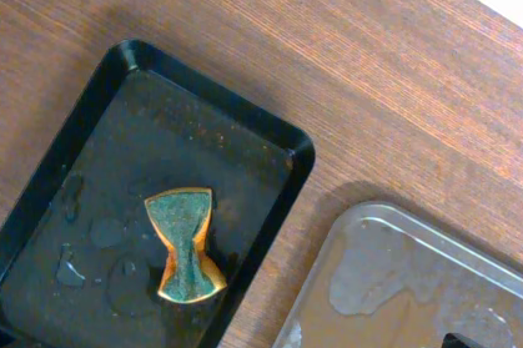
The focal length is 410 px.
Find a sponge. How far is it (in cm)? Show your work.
Position in the image: (181, 207)
Endpoints: (176, 190), (194, 302)
Apparent size = sqrt((194 - 176)^2 + (302 - 190)^2) = 113 px
Real size: about 9.1 cm
Depth = focal length * real size / apparent size = 410 * 9.1 / 113 = 33.0 cm
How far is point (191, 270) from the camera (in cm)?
32.6
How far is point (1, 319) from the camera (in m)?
0.33
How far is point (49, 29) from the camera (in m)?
0.35
